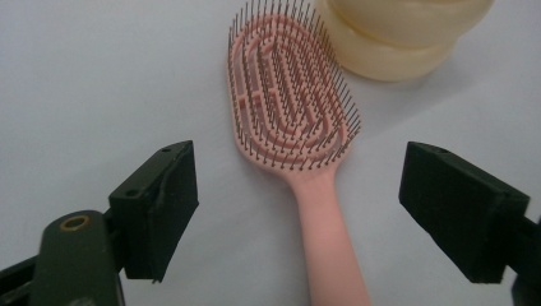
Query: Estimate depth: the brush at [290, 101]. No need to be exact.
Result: 18 cm
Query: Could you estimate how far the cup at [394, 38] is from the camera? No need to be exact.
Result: 17 cm
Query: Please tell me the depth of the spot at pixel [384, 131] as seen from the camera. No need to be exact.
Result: 19 cm
